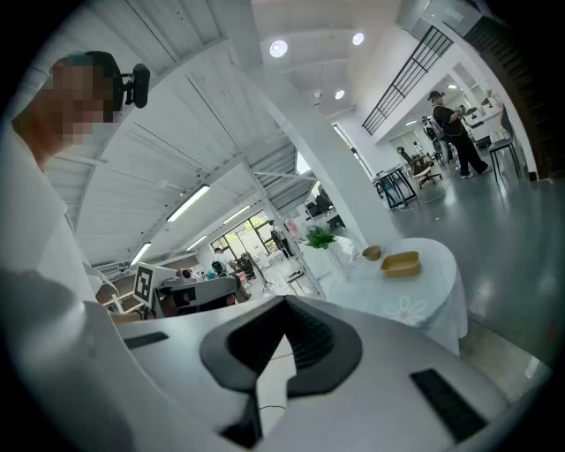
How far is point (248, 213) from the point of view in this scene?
4.43 metres

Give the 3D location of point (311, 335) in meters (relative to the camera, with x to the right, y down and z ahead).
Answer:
(0.017, 0.068, 0.071)

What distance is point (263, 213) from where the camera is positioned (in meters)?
4.44

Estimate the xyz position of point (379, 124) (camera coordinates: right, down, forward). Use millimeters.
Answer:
(3934, -4282, 4007)

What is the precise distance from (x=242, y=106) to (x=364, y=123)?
5.94 meters

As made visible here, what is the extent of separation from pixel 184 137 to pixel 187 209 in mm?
2113

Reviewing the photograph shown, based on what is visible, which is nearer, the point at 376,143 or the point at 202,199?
the point at 202,199

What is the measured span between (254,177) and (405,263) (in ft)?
3.70

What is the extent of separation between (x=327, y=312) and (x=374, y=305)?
1.623ft

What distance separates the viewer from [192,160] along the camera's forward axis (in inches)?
70.67

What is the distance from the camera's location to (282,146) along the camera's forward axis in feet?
4.17

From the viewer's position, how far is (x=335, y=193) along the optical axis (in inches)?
32.82

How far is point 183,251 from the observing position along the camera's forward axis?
425.5cm

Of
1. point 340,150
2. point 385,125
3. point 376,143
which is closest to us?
point 340,150

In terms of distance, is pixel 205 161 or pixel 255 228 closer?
pixel 205 161

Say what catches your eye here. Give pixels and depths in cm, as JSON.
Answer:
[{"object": "container", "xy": [402, 263], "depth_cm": 47.4}]

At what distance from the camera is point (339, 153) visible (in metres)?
0.77

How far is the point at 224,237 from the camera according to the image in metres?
4.54
